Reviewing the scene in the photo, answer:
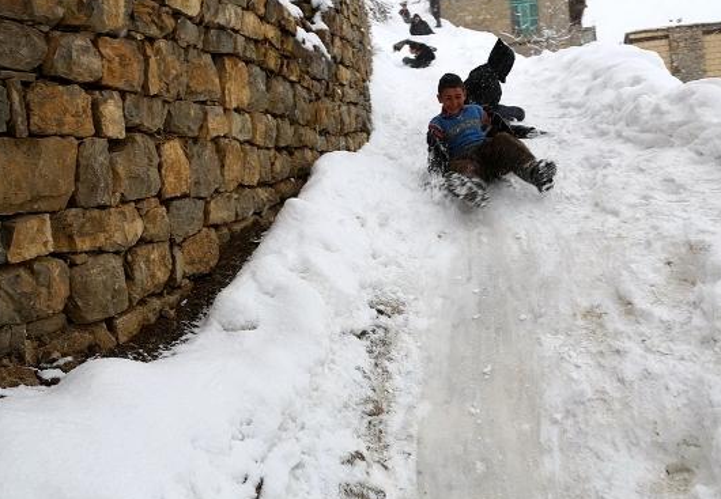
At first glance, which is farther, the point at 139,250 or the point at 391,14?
the point at 391,14

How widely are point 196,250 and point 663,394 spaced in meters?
2.44

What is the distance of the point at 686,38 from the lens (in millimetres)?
14025

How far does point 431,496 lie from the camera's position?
2115 millimetres

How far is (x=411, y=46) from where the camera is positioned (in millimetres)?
10122

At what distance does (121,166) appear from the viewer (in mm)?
2228

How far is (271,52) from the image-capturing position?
3.35 m

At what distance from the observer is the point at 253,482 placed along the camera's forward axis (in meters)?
1.93

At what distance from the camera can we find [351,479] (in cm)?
211

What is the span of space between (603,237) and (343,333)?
6.22 ft

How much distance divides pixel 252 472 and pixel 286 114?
2481 mm

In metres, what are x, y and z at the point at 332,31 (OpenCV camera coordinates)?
(-0.26, -2.05, 4.40)

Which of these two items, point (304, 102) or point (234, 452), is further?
point (304, 102)

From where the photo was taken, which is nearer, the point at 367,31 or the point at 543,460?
the point at 543,460

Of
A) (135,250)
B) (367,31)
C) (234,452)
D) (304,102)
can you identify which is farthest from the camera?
(367,31)

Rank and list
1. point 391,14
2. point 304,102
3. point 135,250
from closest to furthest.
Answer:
1. point 135,250
2. point 304,102
3. point 391,14

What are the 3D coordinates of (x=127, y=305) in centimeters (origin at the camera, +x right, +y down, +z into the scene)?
(-106, 25, 228)

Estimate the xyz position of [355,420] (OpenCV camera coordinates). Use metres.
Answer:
(-0.02, 0.80, 2.36)

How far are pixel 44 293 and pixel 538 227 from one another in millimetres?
3059

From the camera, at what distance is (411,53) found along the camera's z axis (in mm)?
10935

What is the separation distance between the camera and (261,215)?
329 centimetres

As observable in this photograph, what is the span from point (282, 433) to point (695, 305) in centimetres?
220

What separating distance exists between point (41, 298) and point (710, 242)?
3403 mm
